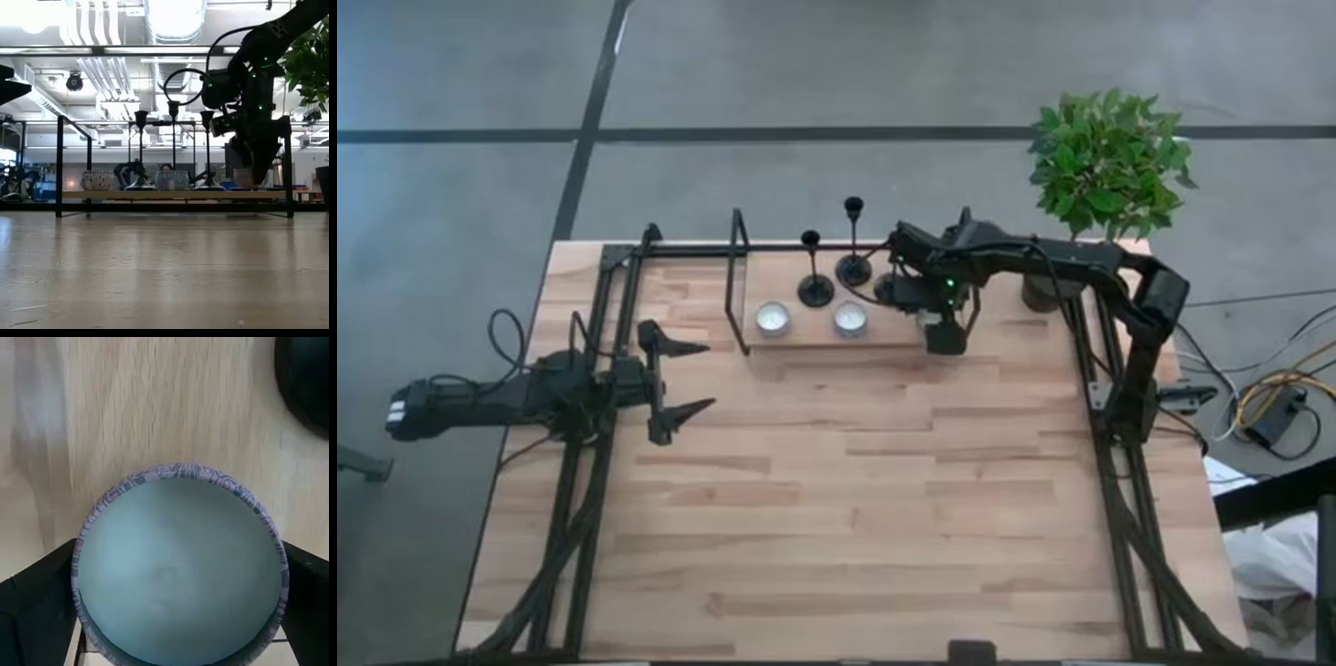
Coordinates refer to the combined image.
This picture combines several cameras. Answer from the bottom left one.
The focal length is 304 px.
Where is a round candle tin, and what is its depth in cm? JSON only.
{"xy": [179, 565], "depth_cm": 9.3}
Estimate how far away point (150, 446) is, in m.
0.11
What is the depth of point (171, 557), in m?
0.09
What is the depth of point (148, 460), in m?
0.12
